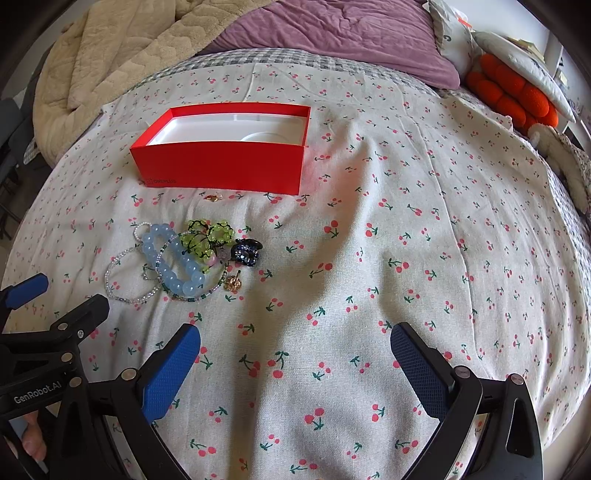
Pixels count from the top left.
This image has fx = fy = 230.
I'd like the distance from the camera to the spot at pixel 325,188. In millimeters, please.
The camera is 220 mm from the spot at pixel 325,188.
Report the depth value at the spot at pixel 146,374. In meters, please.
0.062 m or so.
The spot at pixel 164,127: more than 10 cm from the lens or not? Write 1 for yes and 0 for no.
1
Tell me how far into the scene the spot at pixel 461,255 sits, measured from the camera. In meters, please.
Depth: 0.188 m.
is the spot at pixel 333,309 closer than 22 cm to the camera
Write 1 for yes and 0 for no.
1
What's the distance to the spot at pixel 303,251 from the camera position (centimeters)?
Around 18.1 cm.
